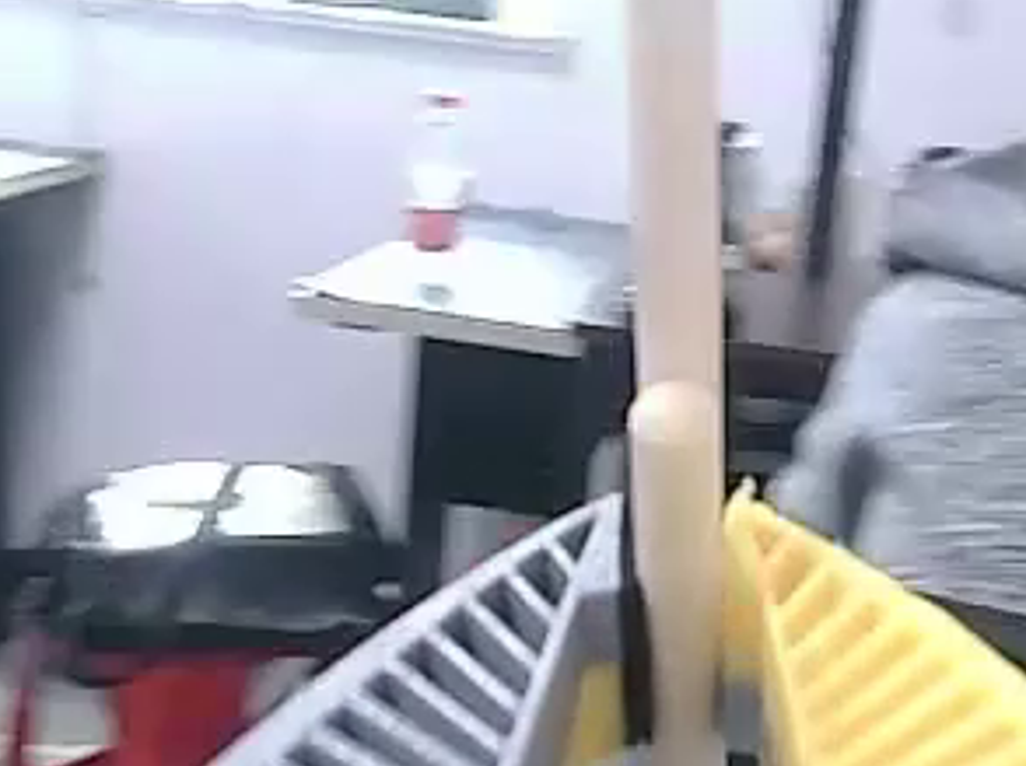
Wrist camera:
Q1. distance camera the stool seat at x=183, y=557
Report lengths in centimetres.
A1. About 150.2 cm.

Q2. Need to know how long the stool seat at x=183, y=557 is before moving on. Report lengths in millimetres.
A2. About 324 mm.

